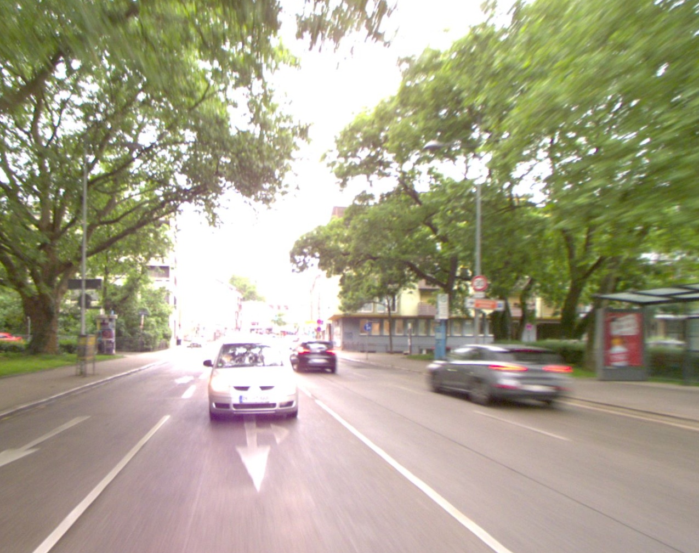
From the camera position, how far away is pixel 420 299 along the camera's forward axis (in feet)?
185

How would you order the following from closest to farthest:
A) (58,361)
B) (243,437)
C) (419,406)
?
(243,437) < (419,406) < (58,361)

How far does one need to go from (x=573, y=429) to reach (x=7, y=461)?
9.84 meters

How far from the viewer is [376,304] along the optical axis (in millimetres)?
54942

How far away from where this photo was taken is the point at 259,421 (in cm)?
917

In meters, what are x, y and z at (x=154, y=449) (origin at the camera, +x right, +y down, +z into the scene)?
(-2.94, 2.58, 6.90)

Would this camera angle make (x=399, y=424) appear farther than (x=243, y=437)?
Yes

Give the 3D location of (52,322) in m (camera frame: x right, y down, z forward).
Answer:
(-15.11, 2.17, 22.88)

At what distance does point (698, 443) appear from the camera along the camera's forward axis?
9491 millimetres

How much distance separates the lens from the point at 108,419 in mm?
9224

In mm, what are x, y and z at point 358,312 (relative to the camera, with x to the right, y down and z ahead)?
(491, 3876, 54332)

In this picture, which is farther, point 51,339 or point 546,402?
point 51,339

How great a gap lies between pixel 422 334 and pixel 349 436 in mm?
49862

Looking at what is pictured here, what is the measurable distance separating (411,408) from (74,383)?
34.9 feet

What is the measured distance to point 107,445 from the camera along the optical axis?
695 cm

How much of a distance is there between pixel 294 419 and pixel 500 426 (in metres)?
3.81

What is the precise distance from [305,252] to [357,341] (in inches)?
867

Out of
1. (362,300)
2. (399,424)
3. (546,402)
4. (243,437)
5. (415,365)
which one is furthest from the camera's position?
(362,300)

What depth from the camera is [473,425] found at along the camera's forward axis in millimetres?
9822

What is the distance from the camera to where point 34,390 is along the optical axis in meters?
12.4

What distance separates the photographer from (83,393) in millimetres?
13083

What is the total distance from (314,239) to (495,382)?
23.8 meters

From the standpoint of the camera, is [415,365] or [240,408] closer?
[240,408]
